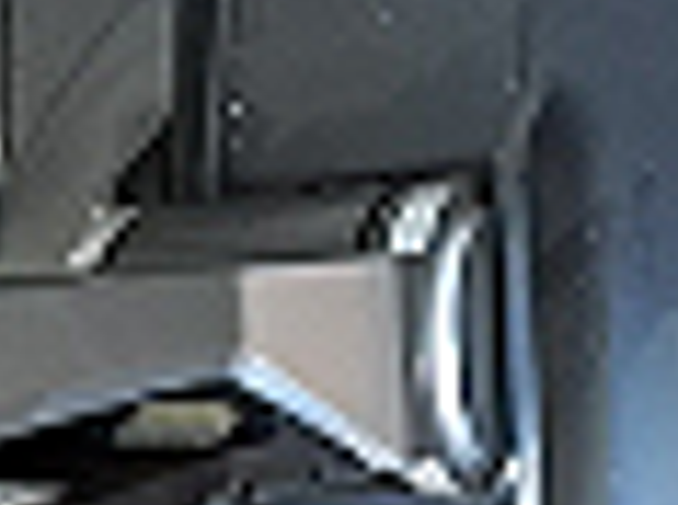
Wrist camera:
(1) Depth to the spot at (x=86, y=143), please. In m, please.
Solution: 0.563 m.
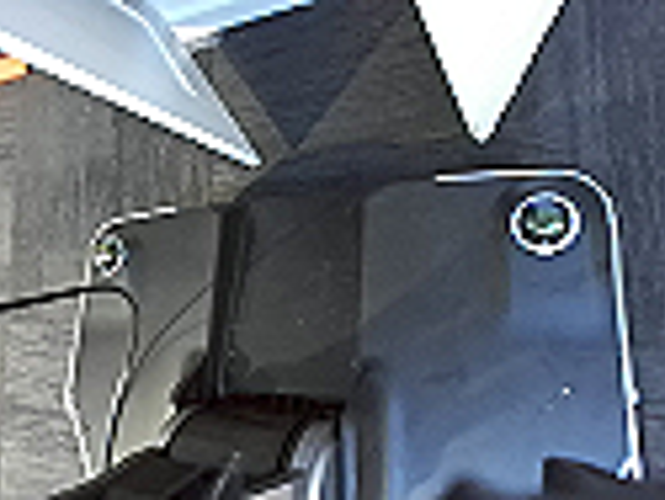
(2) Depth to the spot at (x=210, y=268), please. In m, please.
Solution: 0.580 m.
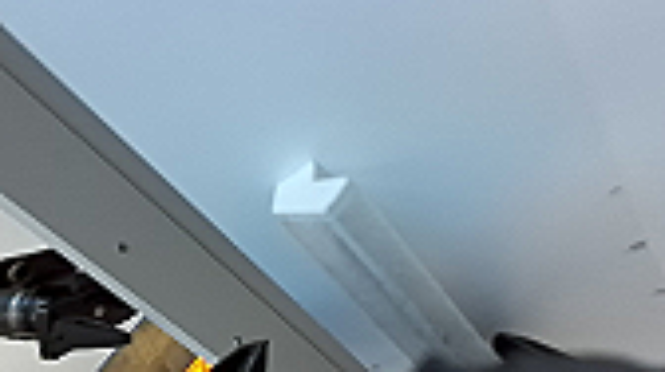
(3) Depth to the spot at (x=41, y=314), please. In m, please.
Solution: 0.312 m.
